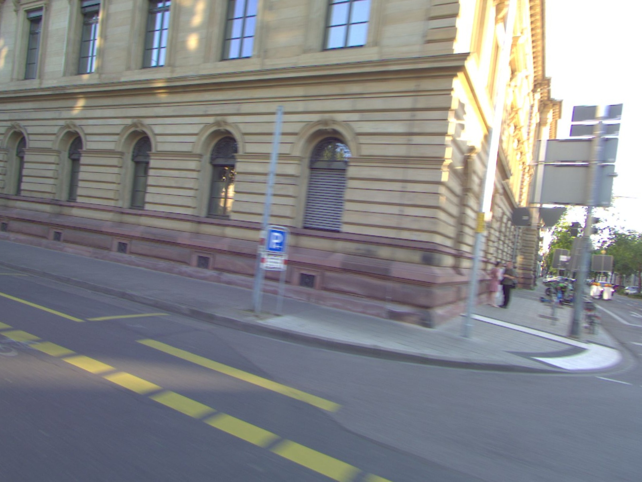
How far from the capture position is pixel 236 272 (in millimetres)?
10979

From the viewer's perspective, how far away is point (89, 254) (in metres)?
13.4

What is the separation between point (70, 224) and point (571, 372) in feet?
50.2

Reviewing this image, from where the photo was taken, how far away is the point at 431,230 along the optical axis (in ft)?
29.6

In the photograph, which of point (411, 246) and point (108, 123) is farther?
point (108, 123)

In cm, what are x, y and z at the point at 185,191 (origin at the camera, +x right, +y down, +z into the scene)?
(-415, -145, 1208)

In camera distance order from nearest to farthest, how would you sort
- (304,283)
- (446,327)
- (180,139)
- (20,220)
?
(446,327) → (304,283) → (180,139) → (20,220)

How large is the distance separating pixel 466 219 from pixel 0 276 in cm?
1214

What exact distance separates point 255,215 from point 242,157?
1.68 metres

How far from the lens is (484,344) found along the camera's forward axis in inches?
317

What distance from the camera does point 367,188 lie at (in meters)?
9.74

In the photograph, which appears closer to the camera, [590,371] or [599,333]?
[590,371]

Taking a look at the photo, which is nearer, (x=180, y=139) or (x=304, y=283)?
(x=304, y=283)

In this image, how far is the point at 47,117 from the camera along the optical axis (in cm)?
1501

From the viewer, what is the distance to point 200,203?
12.2 metres

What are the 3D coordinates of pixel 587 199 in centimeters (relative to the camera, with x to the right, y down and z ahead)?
(736, -110, 1117)

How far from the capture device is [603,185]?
11033 millimetres

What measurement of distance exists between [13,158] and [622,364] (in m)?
21.8

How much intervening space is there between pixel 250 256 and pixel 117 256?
5.13 m

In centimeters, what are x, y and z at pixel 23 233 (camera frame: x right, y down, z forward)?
(-1163, -27, 1519)

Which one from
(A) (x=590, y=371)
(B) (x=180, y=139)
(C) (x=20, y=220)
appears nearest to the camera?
(A) (x=590, y=371)

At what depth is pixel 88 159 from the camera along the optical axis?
1395cm

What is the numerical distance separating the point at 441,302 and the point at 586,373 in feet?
9.65
